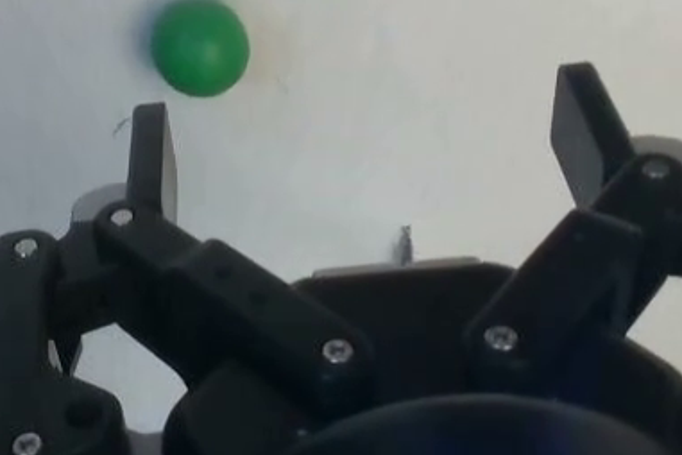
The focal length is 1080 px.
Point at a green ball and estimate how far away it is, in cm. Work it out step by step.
Location: (199, 45)
Edges: (151, 46), (247, 46)
Size in the image = 247 - 151 = 96 px
Physical size ~ 4.2 cm
Depth = focal length * physical size / size in the image = 1080 * 4.2 / 96 = 47.2 cm
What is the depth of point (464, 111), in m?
0.526
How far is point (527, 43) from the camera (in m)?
0.502
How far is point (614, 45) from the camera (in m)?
0.503
